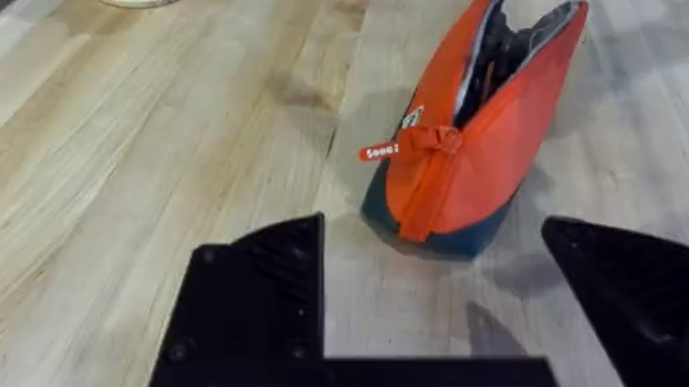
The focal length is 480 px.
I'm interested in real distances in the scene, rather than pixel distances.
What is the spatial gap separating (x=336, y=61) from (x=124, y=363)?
289 millimetres

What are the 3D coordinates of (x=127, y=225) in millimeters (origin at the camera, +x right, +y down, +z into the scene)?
(-133, 19, 291)

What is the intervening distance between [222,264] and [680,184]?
369 mm

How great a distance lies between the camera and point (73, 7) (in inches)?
16.96

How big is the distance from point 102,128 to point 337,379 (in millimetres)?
313

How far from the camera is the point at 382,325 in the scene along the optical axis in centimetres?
26.9

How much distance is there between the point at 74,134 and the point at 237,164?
11.8 centimetres

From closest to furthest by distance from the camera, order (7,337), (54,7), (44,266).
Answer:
(7,337)
(44,266)
(54,7)

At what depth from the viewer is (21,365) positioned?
234 millimetres

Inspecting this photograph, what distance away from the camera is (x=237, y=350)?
10.4 cm

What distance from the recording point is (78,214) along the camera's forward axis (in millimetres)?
292

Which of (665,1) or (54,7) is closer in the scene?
(54,7)

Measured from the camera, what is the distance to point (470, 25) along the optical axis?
278 millimetres

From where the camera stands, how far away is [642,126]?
40.6 centimetres

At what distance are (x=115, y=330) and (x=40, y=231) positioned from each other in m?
0.085

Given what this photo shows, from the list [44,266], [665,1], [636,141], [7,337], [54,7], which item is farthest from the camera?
[665,1]

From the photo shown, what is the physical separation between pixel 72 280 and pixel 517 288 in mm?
258

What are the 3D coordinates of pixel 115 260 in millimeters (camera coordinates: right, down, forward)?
(-133, 39, 276)

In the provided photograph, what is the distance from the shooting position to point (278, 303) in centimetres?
11.7

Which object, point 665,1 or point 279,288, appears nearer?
point 279,288

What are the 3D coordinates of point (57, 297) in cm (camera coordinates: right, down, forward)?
(-15.7, 5.7, 25.8)

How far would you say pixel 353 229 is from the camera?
12.15 inches
